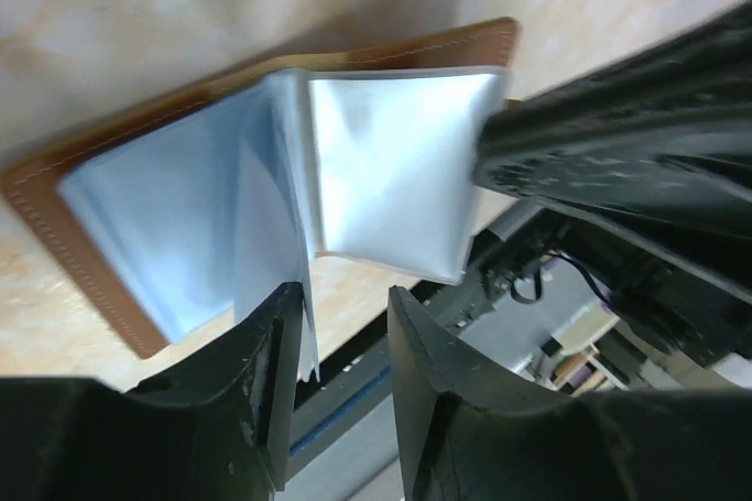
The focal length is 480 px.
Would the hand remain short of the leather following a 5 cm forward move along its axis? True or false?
True

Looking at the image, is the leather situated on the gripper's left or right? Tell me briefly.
Right, I think.

